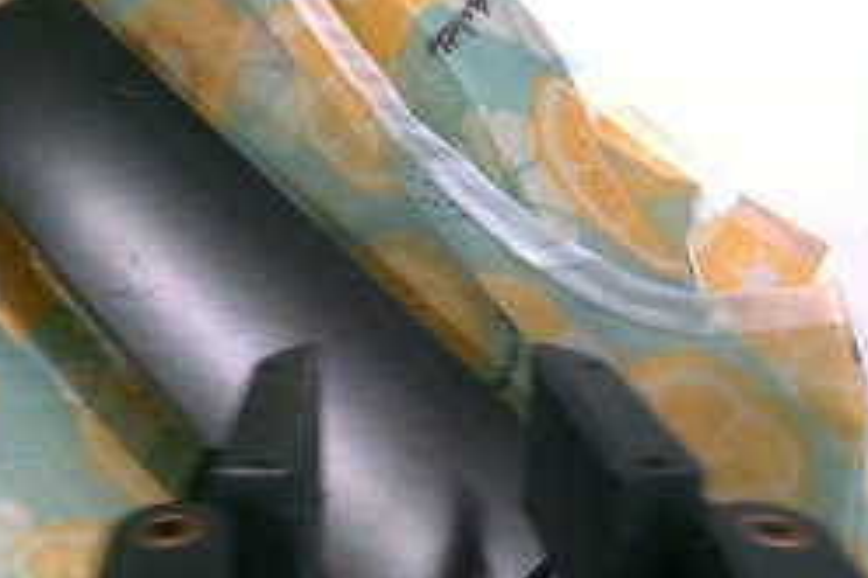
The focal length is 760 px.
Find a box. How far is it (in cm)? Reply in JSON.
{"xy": [201, 267], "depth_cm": 15.9}
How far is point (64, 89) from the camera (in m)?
0.18
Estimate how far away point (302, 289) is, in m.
0.16
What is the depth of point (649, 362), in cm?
13.2
